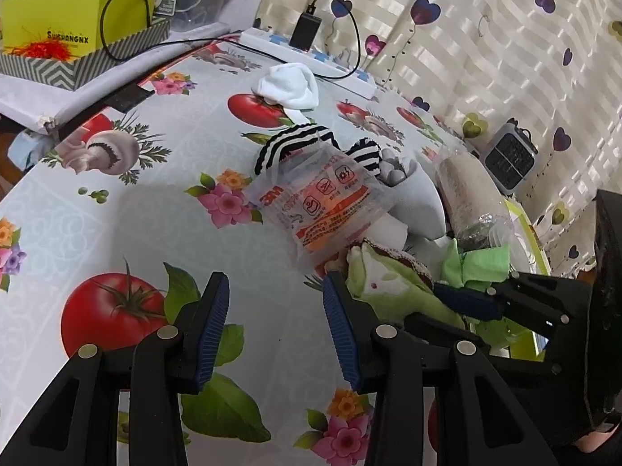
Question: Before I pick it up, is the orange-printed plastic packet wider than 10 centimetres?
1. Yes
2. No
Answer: 2

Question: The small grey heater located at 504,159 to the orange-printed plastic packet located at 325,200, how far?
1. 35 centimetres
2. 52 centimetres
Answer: 2

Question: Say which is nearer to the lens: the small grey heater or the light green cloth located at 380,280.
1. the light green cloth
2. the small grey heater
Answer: 1

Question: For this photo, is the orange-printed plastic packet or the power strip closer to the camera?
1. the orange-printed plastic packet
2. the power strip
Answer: 1

